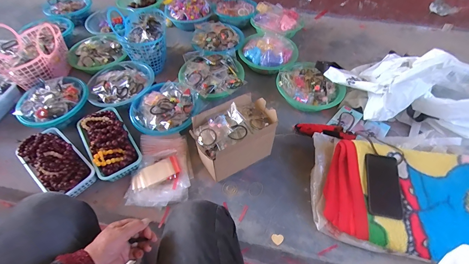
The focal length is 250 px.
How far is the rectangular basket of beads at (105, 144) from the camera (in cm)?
77.6
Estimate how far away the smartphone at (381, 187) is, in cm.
64.3
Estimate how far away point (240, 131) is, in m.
0.652
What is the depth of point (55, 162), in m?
0.687
